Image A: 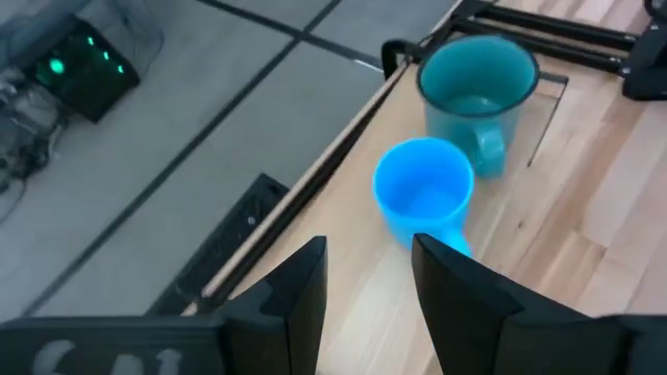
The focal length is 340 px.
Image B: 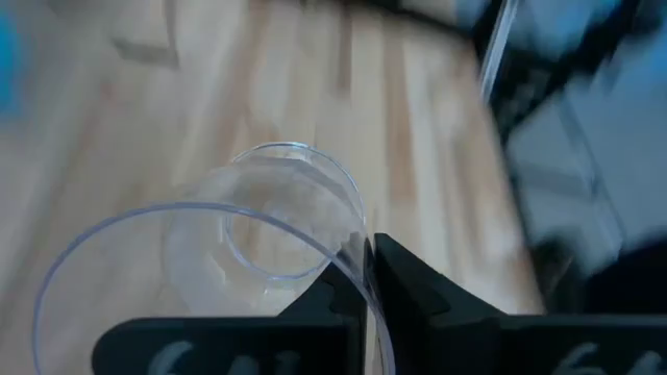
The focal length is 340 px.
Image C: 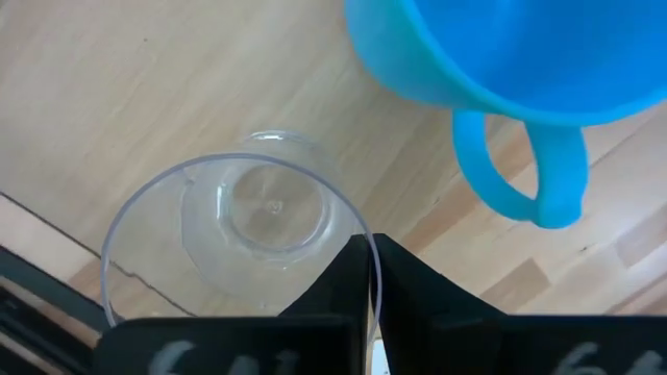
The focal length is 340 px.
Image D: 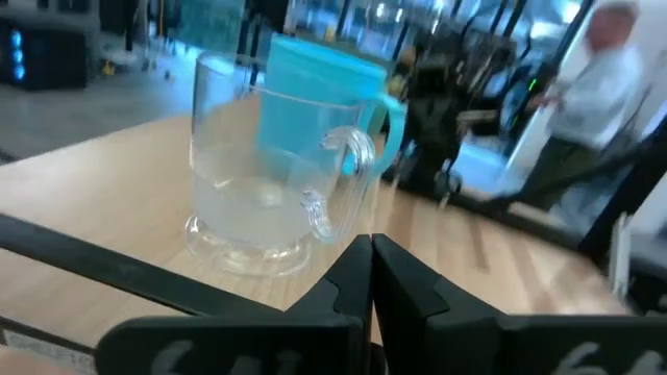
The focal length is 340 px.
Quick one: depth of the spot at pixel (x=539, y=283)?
~54.1 cm

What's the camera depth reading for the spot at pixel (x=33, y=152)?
~174.5 cm

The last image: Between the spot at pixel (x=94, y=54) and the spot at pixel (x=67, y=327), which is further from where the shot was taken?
the spot at pixel (x=94, y=54)

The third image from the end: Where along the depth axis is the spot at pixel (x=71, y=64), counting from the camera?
~37.1 cm

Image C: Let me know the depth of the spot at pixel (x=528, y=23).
~14.5 cm

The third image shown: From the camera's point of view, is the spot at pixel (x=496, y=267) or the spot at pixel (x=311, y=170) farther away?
the spot at pixel (x=496, y=267)

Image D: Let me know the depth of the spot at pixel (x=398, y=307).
~7.2 cm

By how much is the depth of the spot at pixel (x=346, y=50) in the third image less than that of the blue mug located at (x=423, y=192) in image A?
23.4 cm

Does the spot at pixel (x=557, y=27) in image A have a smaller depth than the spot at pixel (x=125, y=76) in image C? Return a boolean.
false

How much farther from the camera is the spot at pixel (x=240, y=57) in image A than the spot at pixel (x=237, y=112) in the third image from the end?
183.3 cm

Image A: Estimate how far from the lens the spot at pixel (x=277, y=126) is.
~184.6 cm

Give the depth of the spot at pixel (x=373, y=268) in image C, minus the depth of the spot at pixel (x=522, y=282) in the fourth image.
-43.8 cm

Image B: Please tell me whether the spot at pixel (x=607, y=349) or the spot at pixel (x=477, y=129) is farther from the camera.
the spot at pixel (x=477, y=129)

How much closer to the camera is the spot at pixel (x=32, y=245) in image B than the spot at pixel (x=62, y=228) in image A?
160.0 cm

